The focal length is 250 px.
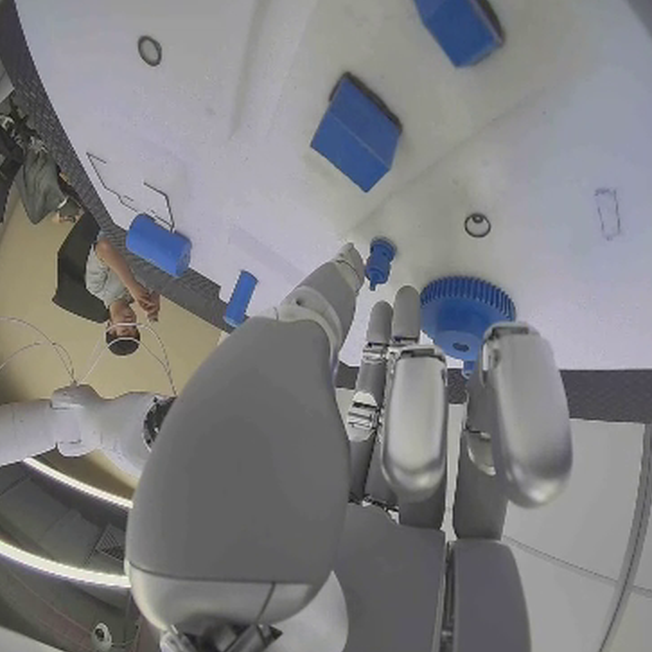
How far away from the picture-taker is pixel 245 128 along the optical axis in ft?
0.295

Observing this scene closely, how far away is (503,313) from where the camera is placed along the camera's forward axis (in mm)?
104

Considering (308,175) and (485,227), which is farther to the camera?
(308,175)

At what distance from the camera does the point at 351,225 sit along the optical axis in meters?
0.117

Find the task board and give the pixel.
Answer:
(599, 108)

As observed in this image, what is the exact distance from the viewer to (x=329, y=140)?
0.061 m

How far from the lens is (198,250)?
219 millimetres

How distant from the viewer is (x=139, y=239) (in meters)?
0.182

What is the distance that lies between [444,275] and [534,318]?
0.057m

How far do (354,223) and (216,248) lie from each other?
14.1 cm

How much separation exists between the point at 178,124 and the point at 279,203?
0.062m

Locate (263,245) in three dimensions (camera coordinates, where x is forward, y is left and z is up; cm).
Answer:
(16.5, 4.3, 4.6)

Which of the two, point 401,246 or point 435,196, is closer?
point 435,196

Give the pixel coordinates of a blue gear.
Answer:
[464, 313]

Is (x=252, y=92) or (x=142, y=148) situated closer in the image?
(x=252, y=92)

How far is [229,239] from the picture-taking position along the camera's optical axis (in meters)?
0.175

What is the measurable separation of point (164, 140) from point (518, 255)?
0.586 feet

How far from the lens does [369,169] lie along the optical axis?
0.064m

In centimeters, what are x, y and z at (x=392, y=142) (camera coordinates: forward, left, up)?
(6.4, -1.9, 4.3)
